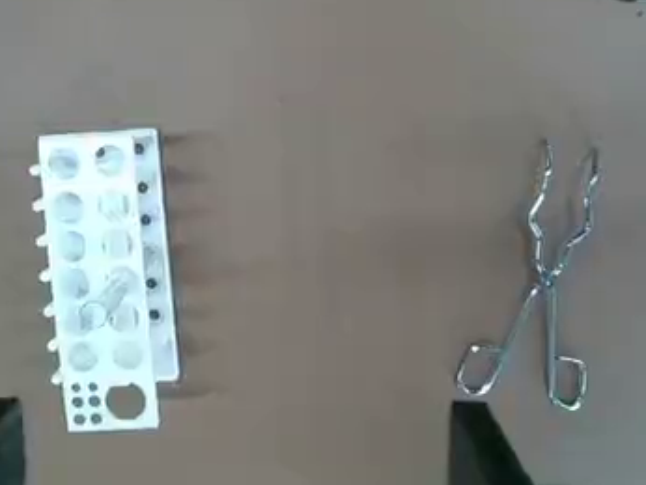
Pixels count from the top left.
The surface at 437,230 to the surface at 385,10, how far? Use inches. ~7.5 in.
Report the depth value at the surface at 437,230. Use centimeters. ~62.5 cm.
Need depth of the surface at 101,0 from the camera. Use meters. ~0.574 m.
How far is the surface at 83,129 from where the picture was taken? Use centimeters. ~59.6 cm.
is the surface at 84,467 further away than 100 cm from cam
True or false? False.
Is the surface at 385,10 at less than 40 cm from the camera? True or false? False.
